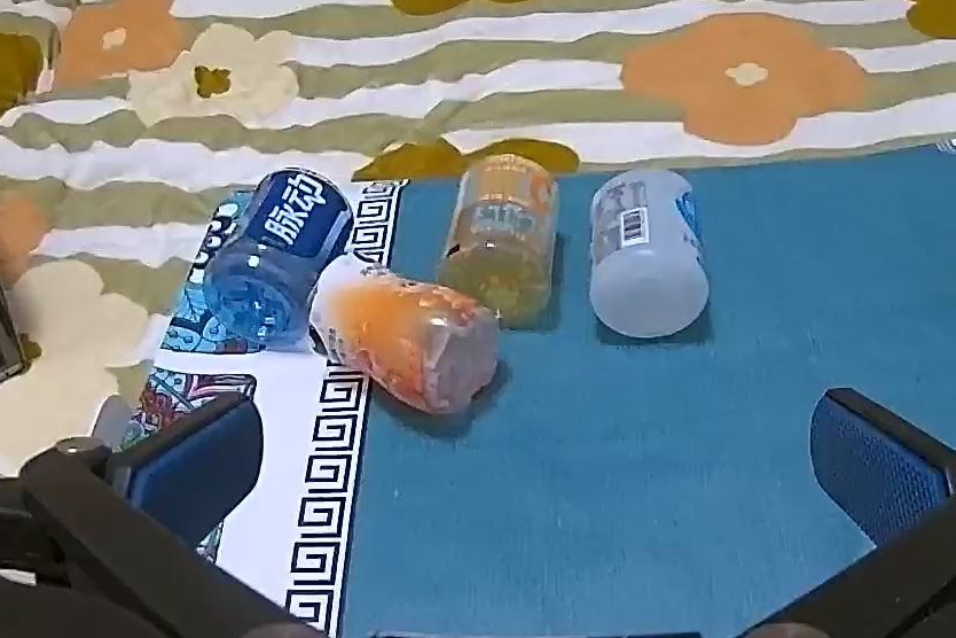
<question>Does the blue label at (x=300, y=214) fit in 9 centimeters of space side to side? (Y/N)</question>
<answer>Y.</answer>
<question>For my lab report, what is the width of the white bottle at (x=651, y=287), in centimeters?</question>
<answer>Maybe 5 centimeters.</answer>
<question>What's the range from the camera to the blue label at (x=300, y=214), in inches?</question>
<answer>Close to 18 inches.</answer>
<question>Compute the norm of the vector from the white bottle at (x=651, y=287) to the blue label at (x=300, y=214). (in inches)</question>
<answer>It's about 8 inches.</answer>
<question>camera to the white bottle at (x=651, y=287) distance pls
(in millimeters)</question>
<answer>Approximately 413 millimeters.</answer>
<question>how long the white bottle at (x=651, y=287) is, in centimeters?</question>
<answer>close to 9 centimeters</answer>
